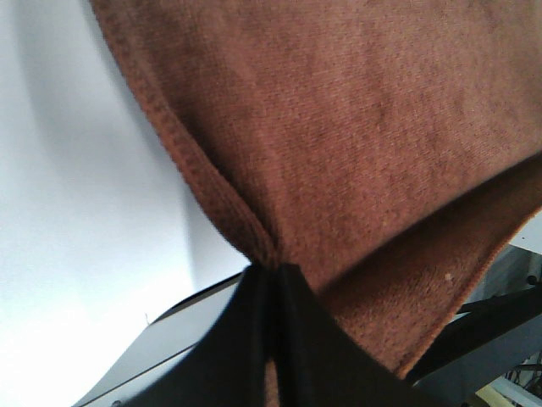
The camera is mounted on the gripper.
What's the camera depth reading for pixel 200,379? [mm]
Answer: 66 mm or so.
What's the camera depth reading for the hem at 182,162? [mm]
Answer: 128 mm or so.
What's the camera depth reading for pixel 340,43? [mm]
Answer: 173 mm or so.
